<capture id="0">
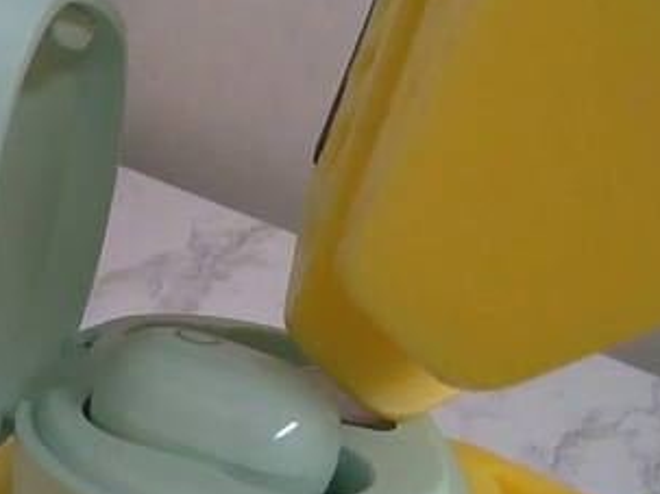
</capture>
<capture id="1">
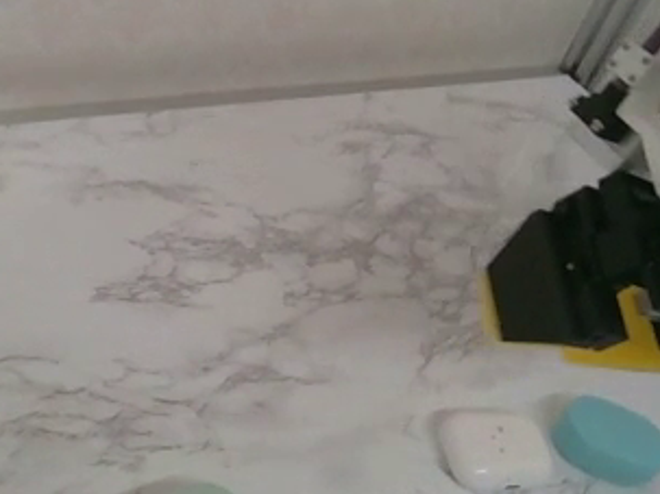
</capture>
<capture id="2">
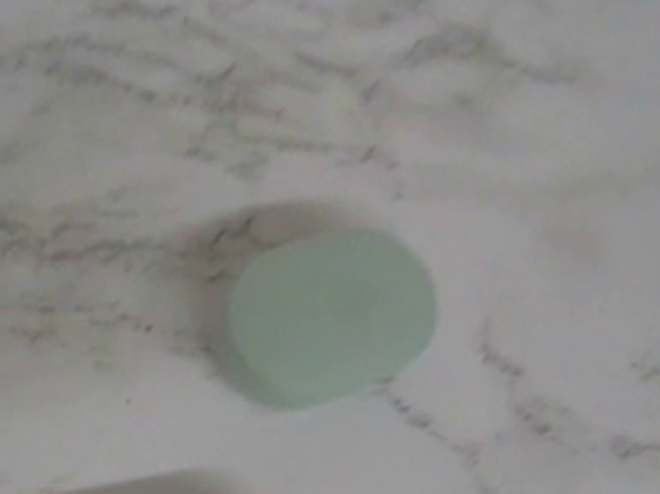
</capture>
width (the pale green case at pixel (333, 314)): 42 mm
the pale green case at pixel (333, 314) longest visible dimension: 60 mm
